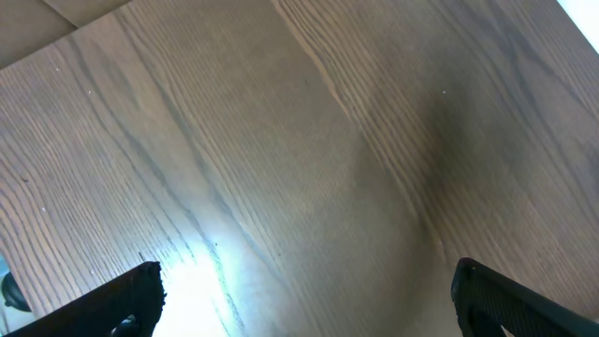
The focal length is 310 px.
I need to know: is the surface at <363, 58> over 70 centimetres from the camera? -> No.
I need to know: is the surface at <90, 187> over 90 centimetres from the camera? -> No.
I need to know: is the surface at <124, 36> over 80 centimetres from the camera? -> No.
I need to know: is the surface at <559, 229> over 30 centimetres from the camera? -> Yes.
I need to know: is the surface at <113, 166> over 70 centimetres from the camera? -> No.
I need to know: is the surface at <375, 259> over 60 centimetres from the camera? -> No.
